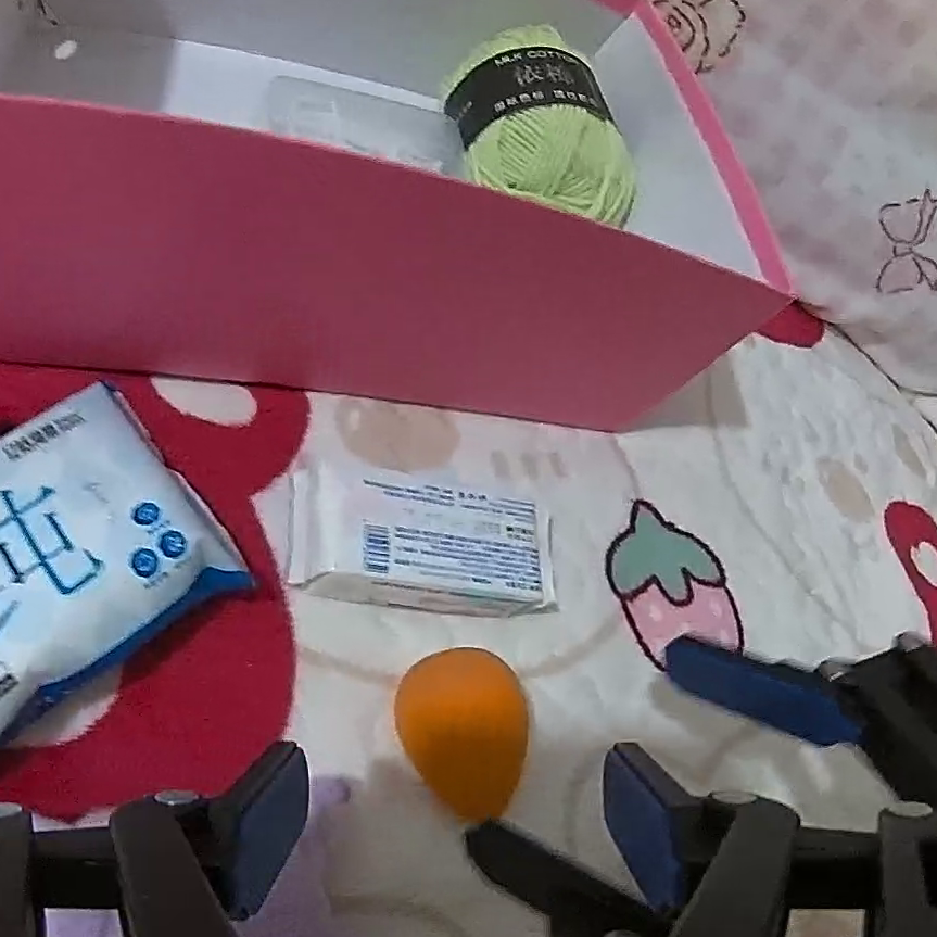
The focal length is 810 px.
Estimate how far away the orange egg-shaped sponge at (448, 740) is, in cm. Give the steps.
True size ~ 4.2 cm
Opposite edges: (404, 752), (530, 719)
Size in the image = sqrt((530 - 404)**2 + (752 - 719)**2) = 130 px
Depth = focal length * true size / size in the image = 810 * 4.2 / 130 = 26.2 cm
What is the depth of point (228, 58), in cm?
32.1
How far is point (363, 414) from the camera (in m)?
0.29
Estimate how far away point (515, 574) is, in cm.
26.8
